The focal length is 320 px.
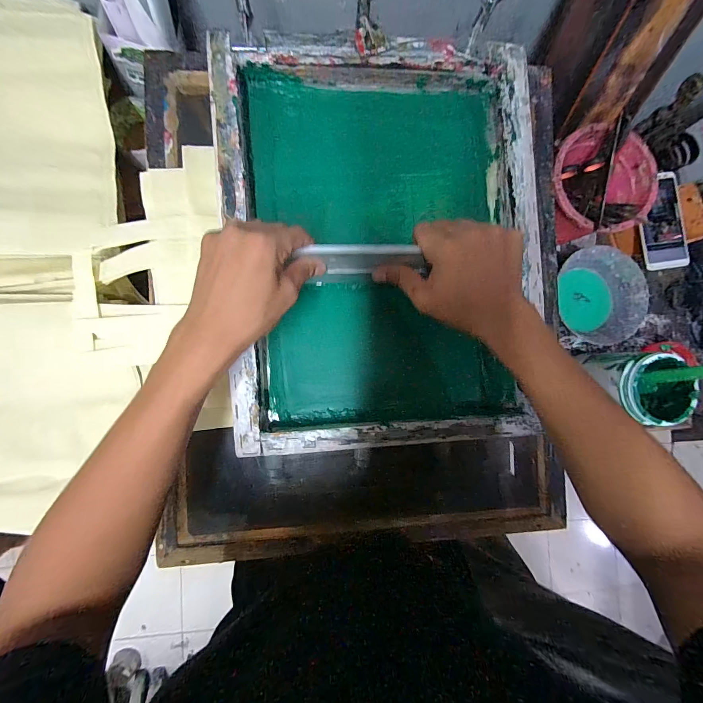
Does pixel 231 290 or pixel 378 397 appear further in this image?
pixel 378 397

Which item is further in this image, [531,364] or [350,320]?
[350,320]

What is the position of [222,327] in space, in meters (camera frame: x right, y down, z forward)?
(-0.095, -0.018, 0.233)

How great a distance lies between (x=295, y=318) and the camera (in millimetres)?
370

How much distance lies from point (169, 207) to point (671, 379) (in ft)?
2.27

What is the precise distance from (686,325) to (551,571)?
4.086ft

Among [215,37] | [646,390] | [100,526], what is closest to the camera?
[100,526]

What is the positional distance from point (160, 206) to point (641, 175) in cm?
64.9

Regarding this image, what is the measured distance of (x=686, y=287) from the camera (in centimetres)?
57.4

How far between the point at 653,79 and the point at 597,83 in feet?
0.28

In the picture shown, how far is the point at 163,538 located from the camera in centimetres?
37.0

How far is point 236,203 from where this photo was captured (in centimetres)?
33.0

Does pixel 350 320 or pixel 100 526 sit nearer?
pixel 100 526

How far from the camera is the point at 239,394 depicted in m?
0.33

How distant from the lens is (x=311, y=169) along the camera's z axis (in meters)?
0.38

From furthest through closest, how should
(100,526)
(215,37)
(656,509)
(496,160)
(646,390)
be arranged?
1. (646,390)
2. (496,160)
3. (215,37)
4. (656,509)
5. (100,526)

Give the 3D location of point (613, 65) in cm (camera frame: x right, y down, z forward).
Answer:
(36.6, -40.0, 44.4)

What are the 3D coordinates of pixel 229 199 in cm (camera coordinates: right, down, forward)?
(-12.7, -15.8, 33.0)

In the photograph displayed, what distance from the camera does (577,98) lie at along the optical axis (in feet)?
1.59

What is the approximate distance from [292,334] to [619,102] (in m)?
0.61

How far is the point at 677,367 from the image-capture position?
438mm

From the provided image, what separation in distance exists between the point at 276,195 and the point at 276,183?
1.5 centimetres

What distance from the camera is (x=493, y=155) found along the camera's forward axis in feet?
1.31
